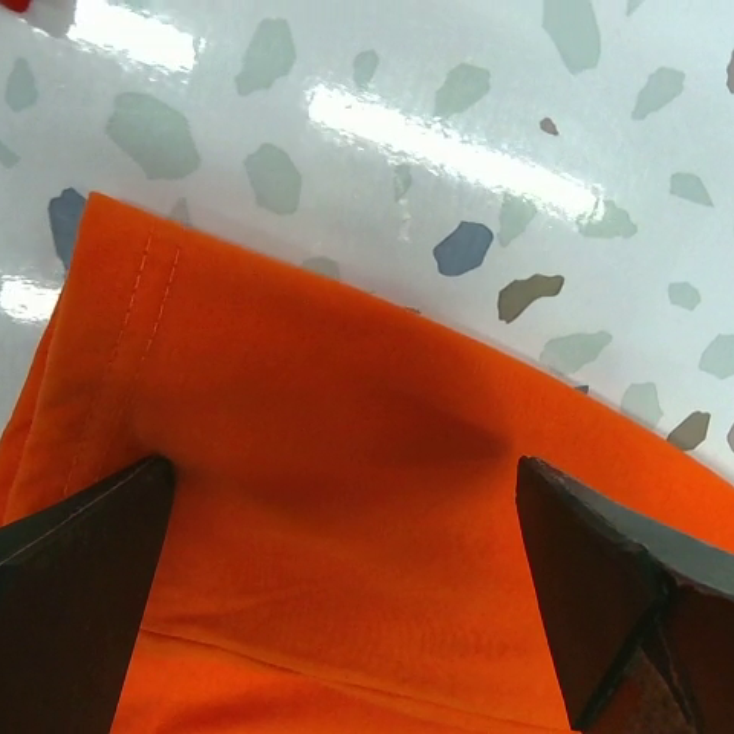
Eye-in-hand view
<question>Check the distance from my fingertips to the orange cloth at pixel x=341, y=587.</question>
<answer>about 4.3 centimetres</answer>
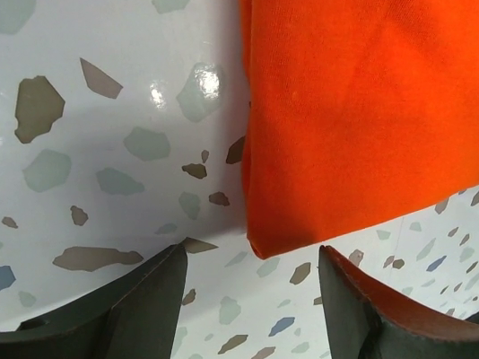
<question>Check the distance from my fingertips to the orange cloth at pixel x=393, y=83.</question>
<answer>about 9.0 centimetres</answer>
